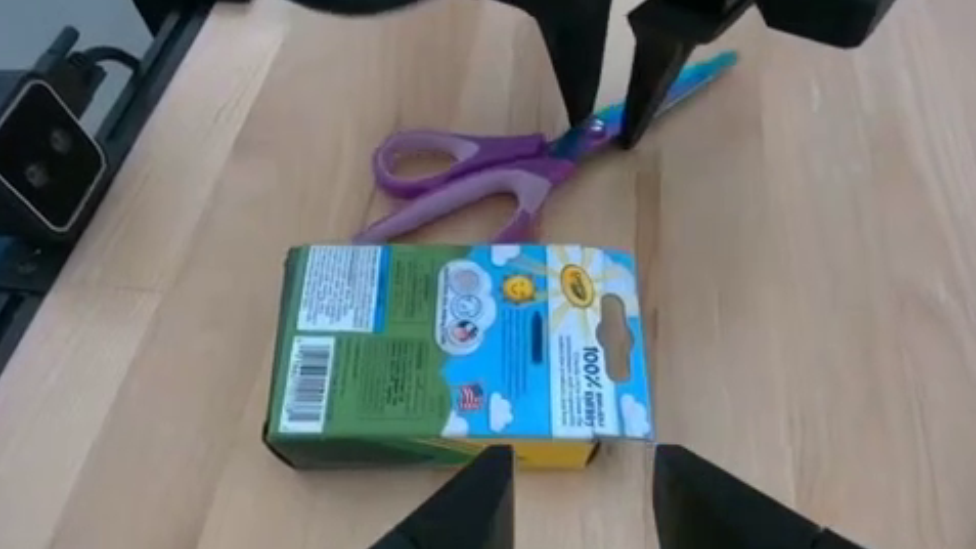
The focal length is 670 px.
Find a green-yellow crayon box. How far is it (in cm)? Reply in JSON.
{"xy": [445, 351], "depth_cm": 20.7}
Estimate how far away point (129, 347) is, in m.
0.240
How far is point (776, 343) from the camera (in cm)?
24.4
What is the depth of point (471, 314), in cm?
21.4
